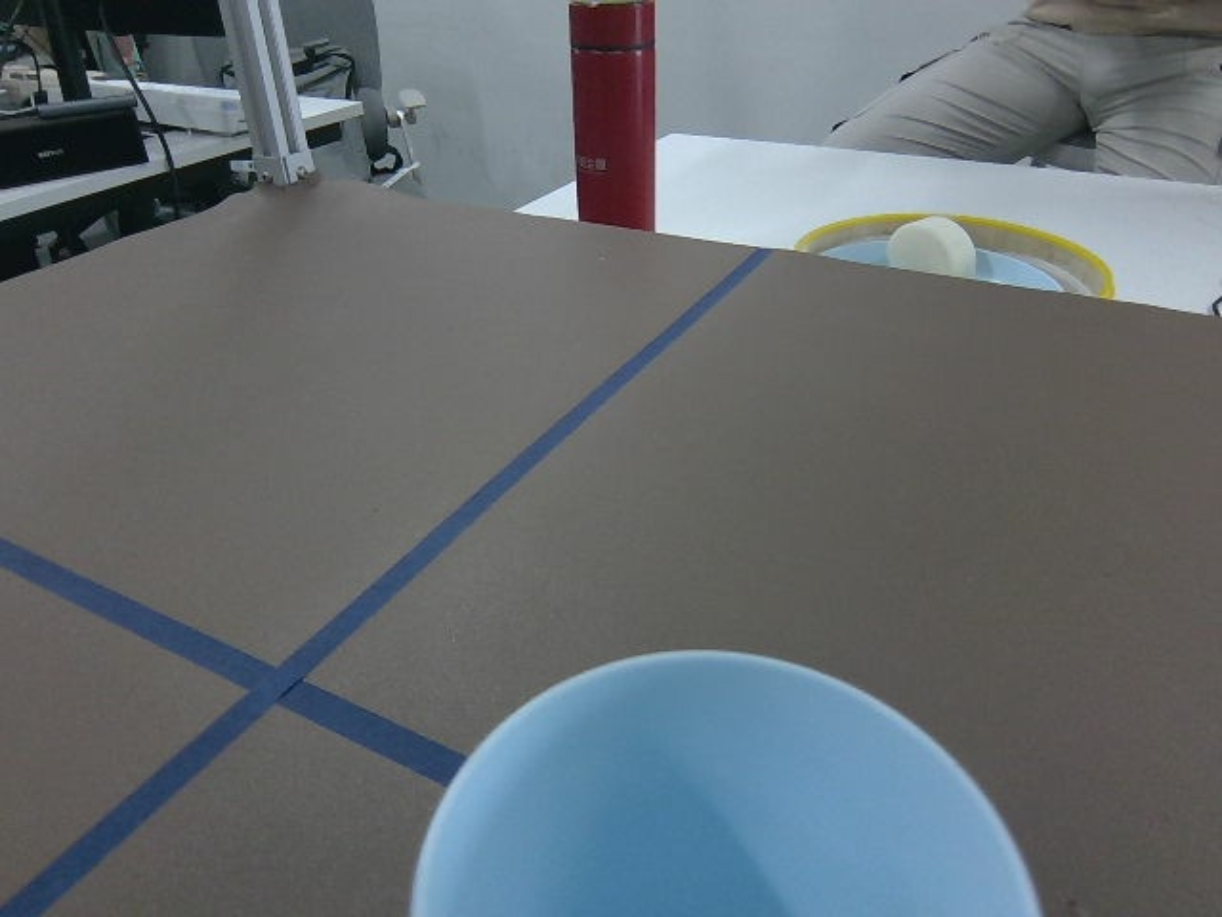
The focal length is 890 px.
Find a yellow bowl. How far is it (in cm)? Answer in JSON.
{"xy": [1054, 255], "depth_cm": 66.3}
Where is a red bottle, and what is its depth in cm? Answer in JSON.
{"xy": [615, 111], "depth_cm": 65.3}
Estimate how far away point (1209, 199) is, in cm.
93.8
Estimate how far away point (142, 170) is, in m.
1.23
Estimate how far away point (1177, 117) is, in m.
1.15
